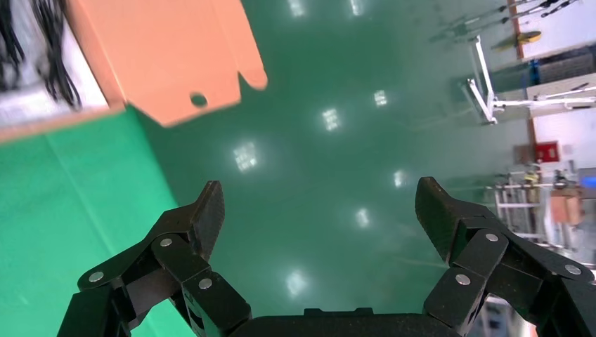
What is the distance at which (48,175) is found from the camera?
360mm

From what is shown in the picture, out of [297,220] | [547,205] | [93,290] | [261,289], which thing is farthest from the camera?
[547,205]

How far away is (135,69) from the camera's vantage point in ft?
1.274

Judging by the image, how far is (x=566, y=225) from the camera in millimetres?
3187

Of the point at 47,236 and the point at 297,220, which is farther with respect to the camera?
the point at 297,220

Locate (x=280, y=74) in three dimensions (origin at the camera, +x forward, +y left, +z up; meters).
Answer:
(0.659, 0.043, 0.211)

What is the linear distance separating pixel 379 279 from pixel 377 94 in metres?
0.570

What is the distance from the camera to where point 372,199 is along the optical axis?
89.3 centimetres

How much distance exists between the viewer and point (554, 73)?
4058 millimetres

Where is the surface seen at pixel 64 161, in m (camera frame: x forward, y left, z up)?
(0.372, 0.289, 0.013)

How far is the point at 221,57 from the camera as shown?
0.467m

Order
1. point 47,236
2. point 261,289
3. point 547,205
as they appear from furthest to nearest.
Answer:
point 547,205, point 261,289, point 47,236

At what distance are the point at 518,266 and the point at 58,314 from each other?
45.7cm

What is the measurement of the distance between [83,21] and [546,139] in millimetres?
5152

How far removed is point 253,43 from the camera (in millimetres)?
508

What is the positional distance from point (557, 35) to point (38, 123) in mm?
5406

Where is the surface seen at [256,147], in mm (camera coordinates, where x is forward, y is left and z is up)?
(594, 85, 47)

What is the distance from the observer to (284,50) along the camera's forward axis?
0.674 meters

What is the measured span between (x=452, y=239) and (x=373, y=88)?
0.922 metres

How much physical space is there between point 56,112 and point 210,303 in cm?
41.2

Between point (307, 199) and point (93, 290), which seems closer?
point (93, 290)

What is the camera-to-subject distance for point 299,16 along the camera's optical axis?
2.386 feet
